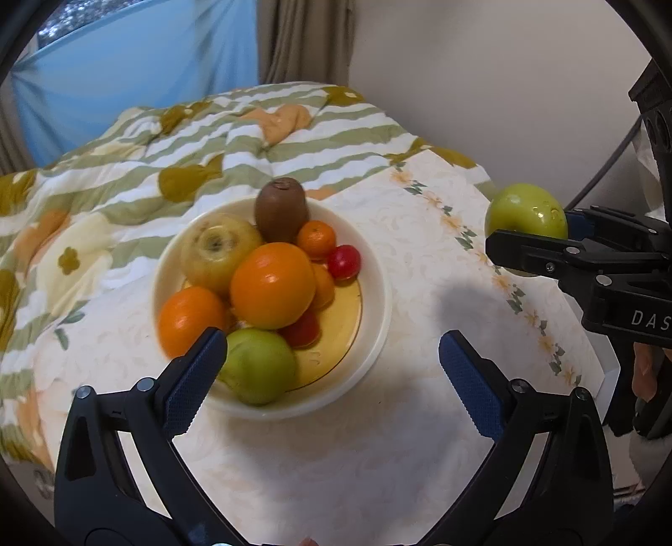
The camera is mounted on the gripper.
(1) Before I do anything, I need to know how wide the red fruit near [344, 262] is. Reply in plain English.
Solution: Just about 3.0 cm.
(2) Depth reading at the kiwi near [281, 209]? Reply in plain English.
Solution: That's 20.4 cm.
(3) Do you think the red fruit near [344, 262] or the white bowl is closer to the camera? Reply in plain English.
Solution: The white bowl, it seems.
